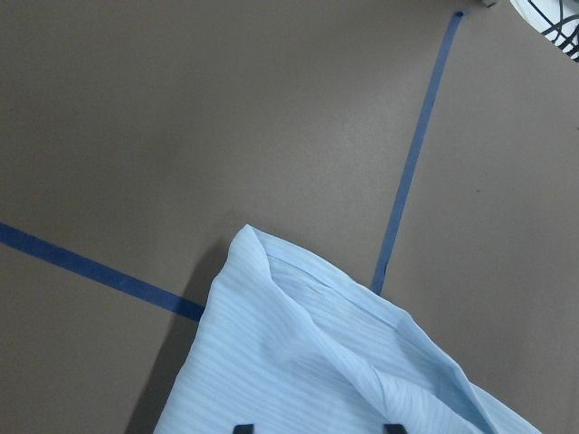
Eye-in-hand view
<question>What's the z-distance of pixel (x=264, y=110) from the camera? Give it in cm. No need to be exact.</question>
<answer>approx. 30 centimetres</answer>
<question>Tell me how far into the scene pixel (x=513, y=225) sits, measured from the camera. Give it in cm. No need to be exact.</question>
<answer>approx. 38 centimetres</answer>
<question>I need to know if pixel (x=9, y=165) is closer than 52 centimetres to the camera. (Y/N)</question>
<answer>Y</answer>
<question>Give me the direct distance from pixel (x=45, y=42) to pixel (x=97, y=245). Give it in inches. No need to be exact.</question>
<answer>approx. 5 inches</answer>
